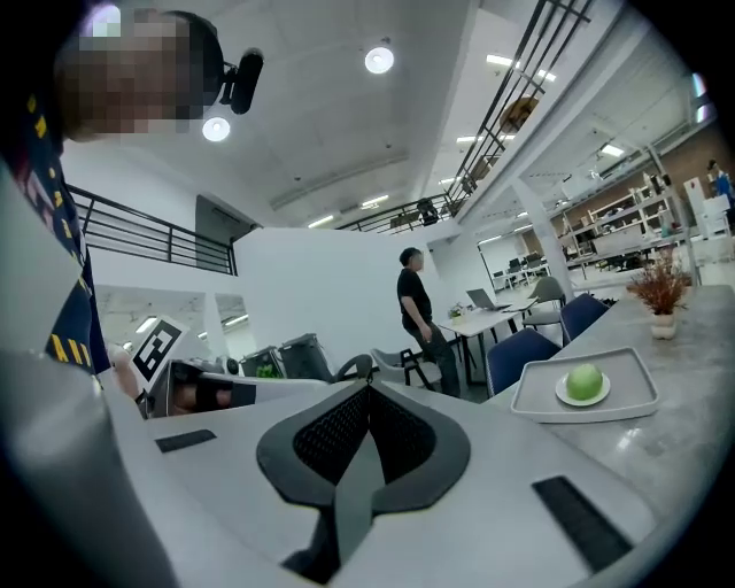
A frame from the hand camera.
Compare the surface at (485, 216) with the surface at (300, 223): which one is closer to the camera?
The surface at (485, 216).
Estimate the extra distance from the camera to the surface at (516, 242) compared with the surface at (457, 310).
3.77 m.
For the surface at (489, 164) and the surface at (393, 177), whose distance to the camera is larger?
The surface at (393, 177).
